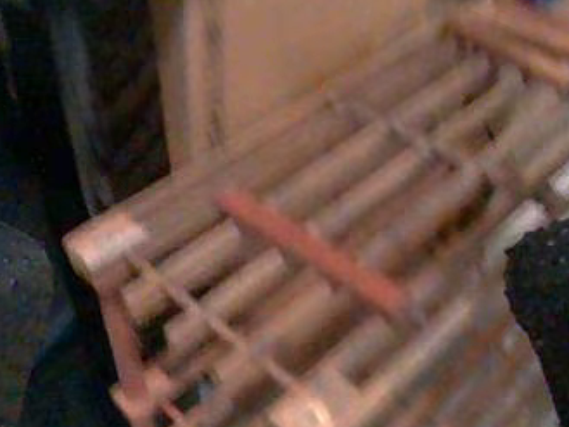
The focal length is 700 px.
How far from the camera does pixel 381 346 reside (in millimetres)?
442

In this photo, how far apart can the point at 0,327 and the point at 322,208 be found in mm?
464

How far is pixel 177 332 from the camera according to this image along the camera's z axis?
0.448 m

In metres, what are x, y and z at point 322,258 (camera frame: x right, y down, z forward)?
(0.024, 0.030, 0.467)

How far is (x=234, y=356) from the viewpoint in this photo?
17.04 inches

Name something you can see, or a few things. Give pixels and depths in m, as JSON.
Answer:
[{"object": "wooden slatted rack", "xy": [379, 291], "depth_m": 0.441}]

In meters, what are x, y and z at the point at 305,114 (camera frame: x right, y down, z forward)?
(0.017, -0.087, 0.618)

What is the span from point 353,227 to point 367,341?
106 mm

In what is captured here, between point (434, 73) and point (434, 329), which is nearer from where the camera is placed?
point (434, 329)

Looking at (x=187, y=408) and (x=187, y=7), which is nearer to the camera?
(x=187, y=7)

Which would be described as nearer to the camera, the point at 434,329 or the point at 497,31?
the point at 434,329

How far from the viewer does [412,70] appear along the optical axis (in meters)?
0.672

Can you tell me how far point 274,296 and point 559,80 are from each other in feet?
1.098

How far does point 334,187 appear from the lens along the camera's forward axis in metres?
0.552

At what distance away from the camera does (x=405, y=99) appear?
64.8 centimetres

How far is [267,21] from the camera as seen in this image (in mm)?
607

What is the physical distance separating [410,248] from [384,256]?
1.01 inches

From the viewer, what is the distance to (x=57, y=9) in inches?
16.78
